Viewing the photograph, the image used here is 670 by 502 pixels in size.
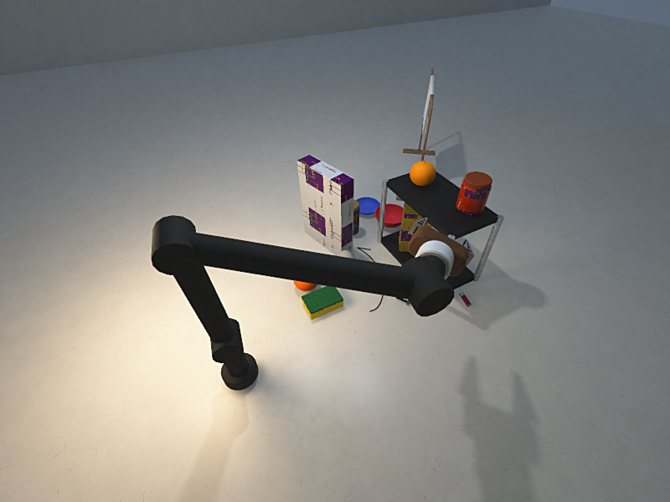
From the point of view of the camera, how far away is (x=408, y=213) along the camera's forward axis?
1086mm

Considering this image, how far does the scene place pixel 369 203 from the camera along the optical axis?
1.423 meters

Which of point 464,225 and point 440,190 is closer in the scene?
point 464,225

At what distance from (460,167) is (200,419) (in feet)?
4.818

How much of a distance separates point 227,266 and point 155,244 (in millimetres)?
114

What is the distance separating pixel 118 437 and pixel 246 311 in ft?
1.392

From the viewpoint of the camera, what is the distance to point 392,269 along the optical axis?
0.560m

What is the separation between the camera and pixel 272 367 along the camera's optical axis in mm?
914

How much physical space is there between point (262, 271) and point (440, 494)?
0.597 m

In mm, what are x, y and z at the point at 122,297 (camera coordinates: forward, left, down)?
(1098, 684, 150)

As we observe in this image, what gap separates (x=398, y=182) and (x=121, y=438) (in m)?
0.994

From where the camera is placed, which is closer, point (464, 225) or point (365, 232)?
point (464, 225)

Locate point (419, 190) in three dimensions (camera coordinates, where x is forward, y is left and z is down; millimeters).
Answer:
(1042, -257, -186)

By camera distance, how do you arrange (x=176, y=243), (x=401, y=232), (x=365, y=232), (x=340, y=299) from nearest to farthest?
1. (x=176, y=243)
2. (x=340, y=299)
3. (x=401, y=232)
4. (x=365, y=232)

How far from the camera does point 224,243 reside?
555 mm

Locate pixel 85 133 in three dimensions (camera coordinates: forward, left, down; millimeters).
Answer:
(1986, 1451, -685)

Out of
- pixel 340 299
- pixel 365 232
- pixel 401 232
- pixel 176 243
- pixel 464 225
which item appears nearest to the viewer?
pixel 176 243

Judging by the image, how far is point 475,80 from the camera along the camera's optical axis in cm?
250.4

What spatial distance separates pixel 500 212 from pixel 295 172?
3.018 ft

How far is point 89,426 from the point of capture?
81.6 centimetres

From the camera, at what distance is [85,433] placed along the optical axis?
0.804m

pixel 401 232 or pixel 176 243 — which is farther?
pixel 401 232

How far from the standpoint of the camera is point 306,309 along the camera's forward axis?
1.041 metres
